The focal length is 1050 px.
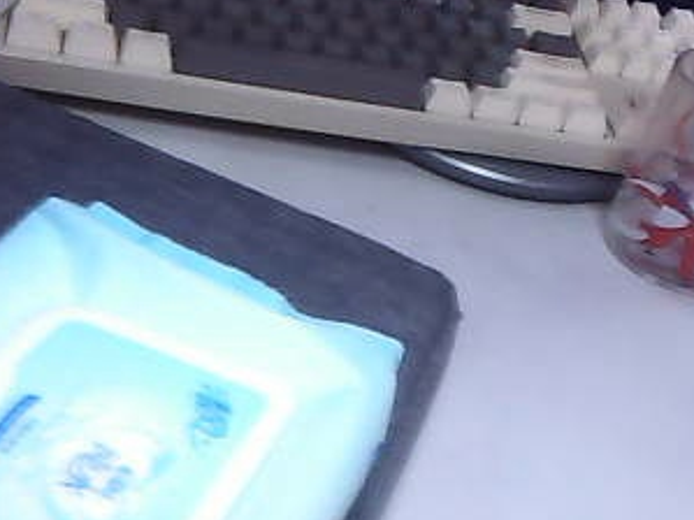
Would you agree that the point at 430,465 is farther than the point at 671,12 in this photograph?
No

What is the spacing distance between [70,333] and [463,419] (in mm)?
166

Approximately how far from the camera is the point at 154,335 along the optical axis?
0.903 feet

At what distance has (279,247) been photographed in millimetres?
400

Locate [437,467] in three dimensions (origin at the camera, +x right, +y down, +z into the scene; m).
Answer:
(0.031, 0.072, 0.359)

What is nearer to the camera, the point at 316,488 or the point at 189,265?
the point at 316,488

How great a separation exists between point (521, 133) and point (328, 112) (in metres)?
0.095

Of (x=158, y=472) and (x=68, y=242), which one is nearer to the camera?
(x=158, y=472)

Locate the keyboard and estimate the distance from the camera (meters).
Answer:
(298,24), 0.522 meters

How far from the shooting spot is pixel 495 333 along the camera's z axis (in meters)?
0.432

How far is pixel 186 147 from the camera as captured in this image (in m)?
0.487

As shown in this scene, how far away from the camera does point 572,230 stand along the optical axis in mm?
517

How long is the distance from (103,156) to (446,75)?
0.611 ft

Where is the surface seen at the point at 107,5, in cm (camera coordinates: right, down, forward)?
(-10.9, -11.5, 49.7)

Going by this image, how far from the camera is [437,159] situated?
52.0cm

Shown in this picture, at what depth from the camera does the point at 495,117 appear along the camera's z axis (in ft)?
1.682

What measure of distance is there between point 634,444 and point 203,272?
0.616ft

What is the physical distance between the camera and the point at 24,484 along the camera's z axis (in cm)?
22.6
